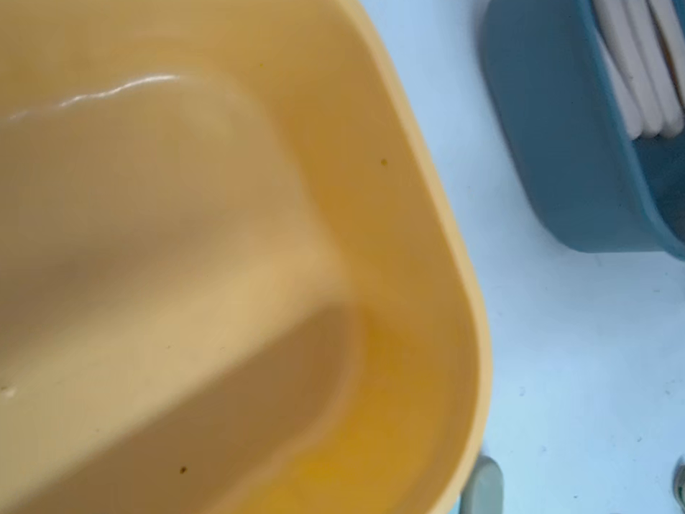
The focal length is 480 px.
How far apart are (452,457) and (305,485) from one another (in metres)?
0.053

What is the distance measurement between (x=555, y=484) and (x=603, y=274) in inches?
4.60

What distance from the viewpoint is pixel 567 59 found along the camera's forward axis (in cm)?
20.9

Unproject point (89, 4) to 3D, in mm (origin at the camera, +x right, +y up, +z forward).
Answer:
(-66, 62, 122)

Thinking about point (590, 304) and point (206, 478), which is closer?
point (206, 478)

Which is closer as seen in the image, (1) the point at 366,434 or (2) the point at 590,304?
(1) the point at 366,434

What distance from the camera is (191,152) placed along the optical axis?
16.6 centimetres

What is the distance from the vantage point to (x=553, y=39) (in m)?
0.211

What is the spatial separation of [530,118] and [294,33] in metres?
0.138

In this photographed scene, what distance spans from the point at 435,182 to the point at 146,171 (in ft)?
0.308

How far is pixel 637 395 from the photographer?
30.7cm

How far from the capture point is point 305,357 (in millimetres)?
185

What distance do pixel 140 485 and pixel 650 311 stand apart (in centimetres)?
31.3

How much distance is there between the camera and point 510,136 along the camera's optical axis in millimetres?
250

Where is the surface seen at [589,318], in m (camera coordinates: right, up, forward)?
(0.142, -0.033, 0.287)

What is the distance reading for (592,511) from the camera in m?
0.276

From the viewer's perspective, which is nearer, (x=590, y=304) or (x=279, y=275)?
(x=279, y=275)

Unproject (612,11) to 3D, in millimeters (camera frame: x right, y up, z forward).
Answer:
(163, 139, 297)

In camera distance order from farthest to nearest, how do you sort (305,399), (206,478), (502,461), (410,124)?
(502,461) → (305,399) → (206,478) → (410,124)

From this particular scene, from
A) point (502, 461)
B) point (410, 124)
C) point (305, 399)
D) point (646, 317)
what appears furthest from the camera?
point (646, 317)

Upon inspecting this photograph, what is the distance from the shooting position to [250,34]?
0.155 meters

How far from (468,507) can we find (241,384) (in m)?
0.125

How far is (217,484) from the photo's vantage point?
0.541ft
